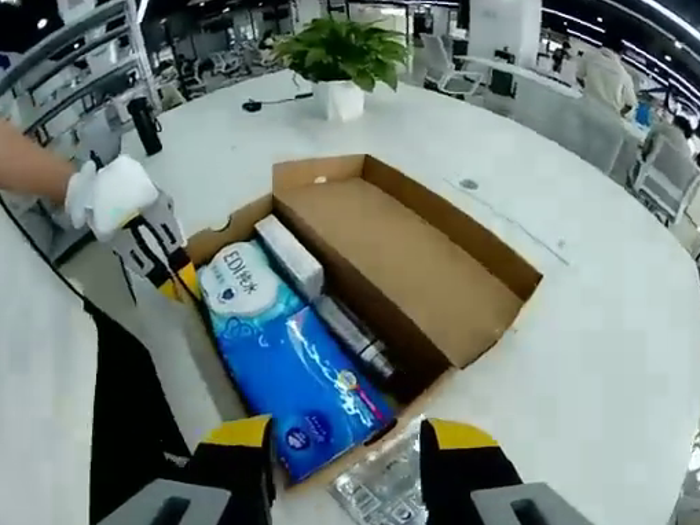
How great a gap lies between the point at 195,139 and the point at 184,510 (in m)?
1.035

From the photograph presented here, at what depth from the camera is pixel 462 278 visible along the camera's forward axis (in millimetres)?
329

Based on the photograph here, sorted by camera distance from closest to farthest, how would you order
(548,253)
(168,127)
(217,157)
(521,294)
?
(521,294)
(548,253)
(217,157)
(168,127)

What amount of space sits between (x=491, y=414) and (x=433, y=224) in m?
0.263

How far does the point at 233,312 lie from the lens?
0.267 m

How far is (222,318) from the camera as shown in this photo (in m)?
0.268

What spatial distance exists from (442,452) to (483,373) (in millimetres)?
254

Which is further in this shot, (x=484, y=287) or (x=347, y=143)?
(x=347, y=143)

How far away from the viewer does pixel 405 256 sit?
1.100 ft

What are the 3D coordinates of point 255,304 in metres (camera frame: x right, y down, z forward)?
(-0.094, 0.041, 0.274)

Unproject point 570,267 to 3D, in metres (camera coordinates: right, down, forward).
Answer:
(0.409, -0.004, 0.425)

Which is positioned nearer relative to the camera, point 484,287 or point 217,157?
point 484,287

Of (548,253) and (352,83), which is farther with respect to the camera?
(352,83)

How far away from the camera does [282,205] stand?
0.350m

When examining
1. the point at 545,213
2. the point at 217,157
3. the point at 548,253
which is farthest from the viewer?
the point at 217,157

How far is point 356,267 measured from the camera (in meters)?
0.276

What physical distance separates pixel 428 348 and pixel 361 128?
758 mm

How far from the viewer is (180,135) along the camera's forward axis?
88.8 cm

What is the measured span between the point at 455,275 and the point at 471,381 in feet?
0.411

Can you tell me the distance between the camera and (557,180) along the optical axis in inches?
27.16

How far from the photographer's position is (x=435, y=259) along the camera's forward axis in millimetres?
346

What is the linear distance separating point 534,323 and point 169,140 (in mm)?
1190

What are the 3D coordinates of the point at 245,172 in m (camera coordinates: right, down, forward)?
(-0.234, -0.210, 0.609)
